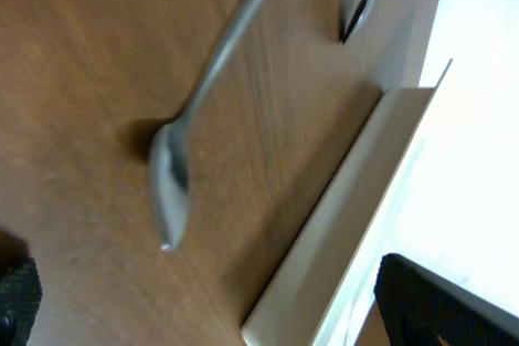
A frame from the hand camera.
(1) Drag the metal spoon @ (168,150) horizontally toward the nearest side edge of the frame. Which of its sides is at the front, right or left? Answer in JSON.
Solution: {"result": "left"}
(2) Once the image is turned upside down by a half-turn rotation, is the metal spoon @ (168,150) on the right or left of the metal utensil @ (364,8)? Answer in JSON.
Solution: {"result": "right"}
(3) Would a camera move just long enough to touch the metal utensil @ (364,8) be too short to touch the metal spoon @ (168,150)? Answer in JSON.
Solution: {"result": "no"}
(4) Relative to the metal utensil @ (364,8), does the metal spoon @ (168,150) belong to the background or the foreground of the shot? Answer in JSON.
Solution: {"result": "the foreground"}
